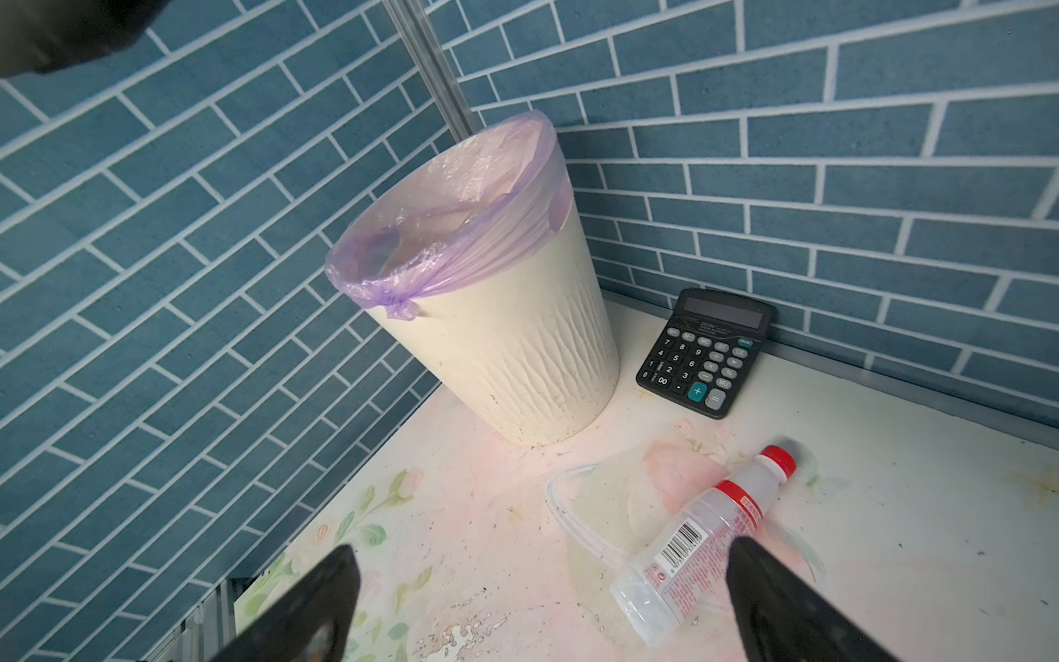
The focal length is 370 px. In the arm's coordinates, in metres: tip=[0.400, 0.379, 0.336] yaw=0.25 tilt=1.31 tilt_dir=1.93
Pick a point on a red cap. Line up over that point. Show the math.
Red cap: pixel (774, 451)
Going straight down, the gripper lands: below the image
Gap right in the image ≈ 0.131 m
Gap up in the image ≈ 0.163 m
Image right, in the arm's axes = (cos(yaw), sin(yaw)) = (cos(0.25), sin(0.25)) = (0.969, 0.247)
Image up, in the arm's axes = (-sin(yaw), cos(yaw)) = (-0.247, 0.969)
Move = gap right × image right + gap up × image up = 0.131 × (0.969, 0.247) + 0.163 × (-0.247, 0.969) = (0.087, 0.190) m
New position = tip + move = (0.400, 0.379) + (0.087, 0.190) = (0.487, 0.569) m
Length of the move = √(0.087² + 0.190²) = 0.209 m
Lined up to begin with (within 0.02 m)? 0.209 ≥ 0.02, so no
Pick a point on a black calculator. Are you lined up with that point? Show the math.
Black calculator: pixel (696, 366)
Going straight down, the gripper lands: below the image
Gap right in the image ≈ 0.097 m
Gap up in the image ≈ 0.287 m
Image right, in the arm's axes = (cos(yaw), sin(yaw)) = (cos(0.25), sin(0.25)) = (0.969, 0.247)
Image up, in the arm's axes = (-sin(yaw), cos(yaw)) = (-0.247, 0.969)
Move = gap right × image right + gap up × image up = 0.097 × (0.969, 0.247) + 0.287 × (-0.247, 0.969) = (0.023, 0.302) m
New position = tip + move = (0.400, 0.379) + (0.023, 0.302) = (0.423, 0.681) m
Length of the move = √(0.023² + 0.302²) = 0.303 m
Lined up (within 0.02 m)? 0.303 ≥ 0.02, so no
